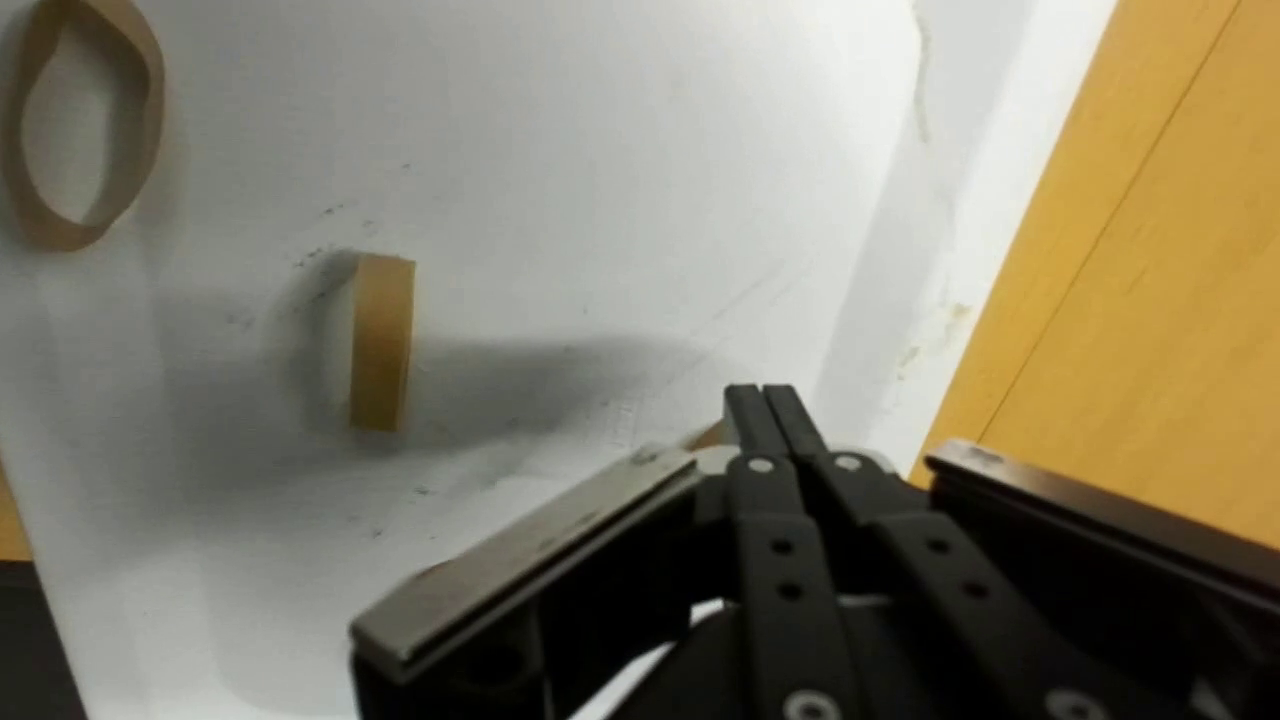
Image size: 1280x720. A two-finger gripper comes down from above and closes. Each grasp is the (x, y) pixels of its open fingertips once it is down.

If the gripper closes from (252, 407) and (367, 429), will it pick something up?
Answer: No

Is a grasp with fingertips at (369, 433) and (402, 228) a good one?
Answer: Yes

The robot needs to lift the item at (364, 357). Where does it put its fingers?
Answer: [[312, 331], [454, 347]]

